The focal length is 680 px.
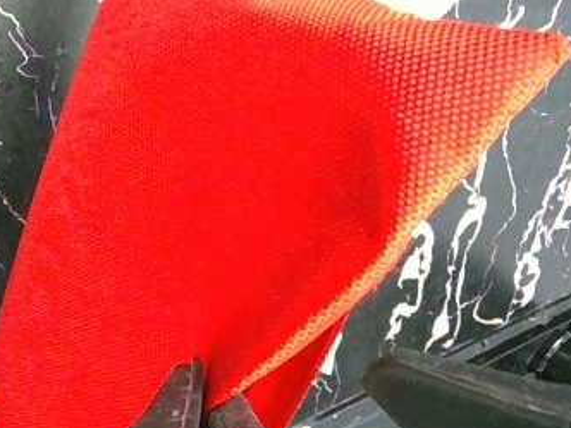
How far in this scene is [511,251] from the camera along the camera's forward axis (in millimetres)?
439

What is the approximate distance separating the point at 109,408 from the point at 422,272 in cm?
26.8

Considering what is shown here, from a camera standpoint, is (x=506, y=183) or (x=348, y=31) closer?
(x=348, y=31)

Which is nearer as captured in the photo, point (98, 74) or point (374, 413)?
point (98, 74)

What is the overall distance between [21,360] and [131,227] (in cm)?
6.0

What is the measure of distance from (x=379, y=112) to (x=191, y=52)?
4.3cm

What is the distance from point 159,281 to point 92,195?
1.10 inches

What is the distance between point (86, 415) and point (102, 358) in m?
0.02

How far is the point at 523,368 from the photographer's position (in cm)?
49.5

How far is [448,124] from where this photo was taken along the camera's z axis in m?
0.11

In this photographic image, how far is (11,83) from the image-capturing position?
0.22 m

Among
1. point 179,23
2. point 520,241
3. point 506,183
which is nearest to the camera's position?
point 179,23

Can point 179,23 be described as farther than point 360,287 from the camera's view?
Yes

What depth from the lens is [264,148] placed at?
0.12 m

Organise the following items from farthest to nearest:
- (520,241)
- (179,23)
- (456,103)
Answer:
(520,241) > (179,23) > (456,103)

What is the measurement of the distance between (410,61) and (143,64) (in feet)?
0.19

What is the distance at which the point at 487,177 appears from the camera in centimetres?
39.4

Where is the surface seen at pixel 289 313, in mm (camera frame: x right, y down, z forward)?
(1, 18, 118)

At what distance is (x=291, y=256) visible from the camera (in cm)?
12.0

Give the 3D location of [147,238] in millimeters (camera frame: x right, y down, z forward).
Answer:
(-30, 5, 144)

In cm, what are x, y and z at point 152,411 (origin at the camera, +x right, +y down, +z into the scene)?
(-2.2, 3.3, 10.8)

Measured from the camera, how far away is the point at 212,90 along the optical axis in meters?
0.13

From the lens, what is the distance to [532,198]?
42.8cm
